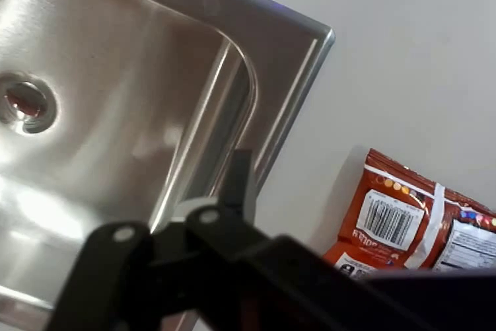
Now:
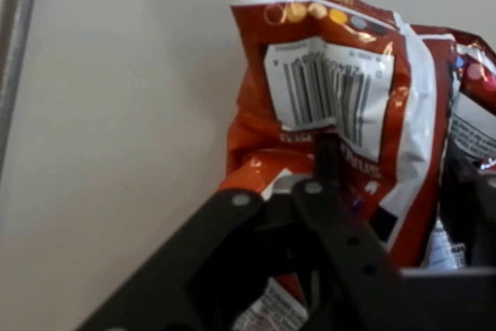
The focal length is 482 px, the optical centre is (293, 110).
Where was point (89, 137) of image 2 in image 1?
[282, 224]
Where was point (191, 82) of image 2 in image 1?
[334, 208]
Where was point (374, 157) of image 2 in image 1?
[416, 268]
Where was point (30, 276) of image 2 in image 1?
hidden
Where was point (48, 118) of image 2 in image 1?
[265, 214]
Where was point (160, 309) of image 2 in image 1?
on the gripper
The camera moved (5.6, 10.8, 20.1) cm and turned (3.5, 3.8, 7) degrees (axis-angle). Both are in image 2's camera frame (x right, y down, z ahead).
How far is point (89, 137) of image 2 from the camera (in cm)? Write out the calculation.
Match in image 1: (282, 224)
Lens distortion: small
Without the rotation = (282, 224) rotated by (-3.5, -3.8, -7) degrees = (266, 258)
Parallax in x = 266 - 89 = 177 px
Pixels from centre = 266 - 293 = -27 px
Depth = (focal length * move right - pixels from centre * move ahead) / parallax = (482 * 5.6 - (-27) * 20.1) / 177 = (2699.2 - (-542.7)) / 177 = 3241.9 / 177 = 18.3 cm
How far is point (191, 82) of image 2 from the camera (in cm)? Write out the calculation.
Match in image 1: (334, 208)
Lens distortion: small
Without the rotation = (334, 208) rotated by (-3.5, -3.8, -7) degrees = (316, 235)
Parallax in y = 235 - 82 = 153 px
Pixels from centre = 235 - 110 = 125 px
Depth = (focal length * move down - pixels from centre * move ahead) / parallax = (482 * 10.8 - 125 * 20.1) / 153 = (5205.6 - 2512.5) / 153 = 2693.1 / 153 = 17.6 cm
